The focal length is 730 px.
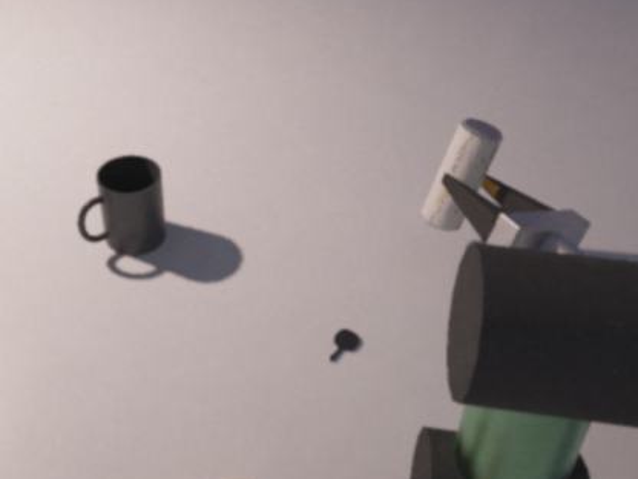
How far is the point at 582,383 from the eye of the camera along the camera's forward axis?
0.45 meters

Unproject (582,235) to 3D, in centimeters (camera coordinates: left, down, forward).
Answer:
(-29.1, -0.4, 83.3)

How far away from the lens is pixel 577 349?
445mm

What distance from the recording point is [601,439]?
2.536ft

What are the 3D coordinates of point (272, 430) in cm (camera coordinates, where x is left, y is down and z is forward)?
(4.8, 19.4, 74.2)

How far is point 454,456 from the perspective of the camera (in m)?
0.56

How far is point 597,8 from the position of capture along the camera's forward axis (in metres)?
1.54

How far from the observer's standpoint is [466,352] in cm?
47.5

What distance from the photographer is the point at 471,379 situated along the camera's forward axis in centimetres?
45.4

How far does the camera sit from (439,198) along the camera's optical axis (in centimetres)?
89.9

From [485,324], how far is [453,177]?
1.475 ft
